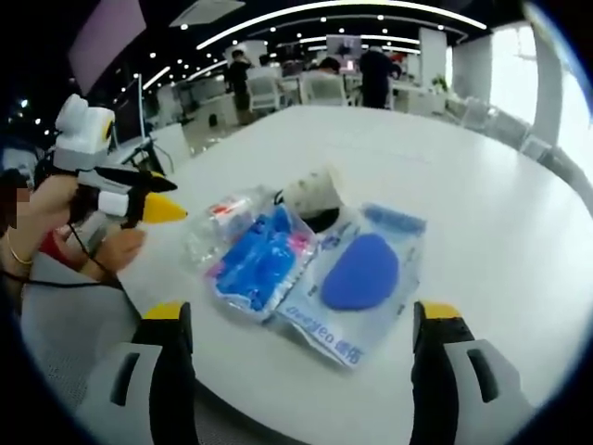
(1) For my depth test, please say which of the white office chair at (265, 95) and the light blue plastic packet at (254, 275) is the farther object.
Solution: white office chair
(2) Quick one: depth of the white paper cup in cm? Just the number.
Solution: 25.8
